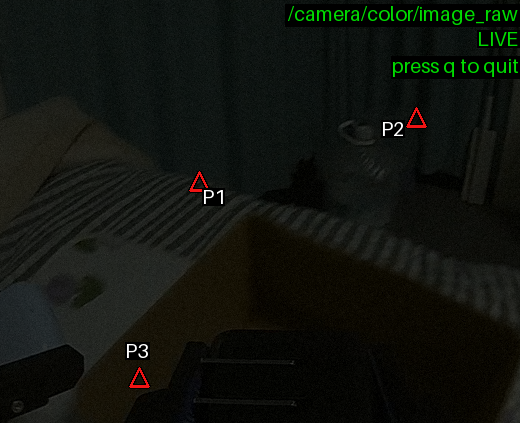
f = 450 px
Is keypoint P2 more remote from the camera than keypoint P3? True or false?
True

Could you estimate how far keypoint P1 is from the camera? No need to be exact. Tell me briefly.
Roughly 0.6 m from the viewpoint.

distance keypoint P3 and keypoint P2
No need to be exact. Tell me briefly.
About 2.0 m.

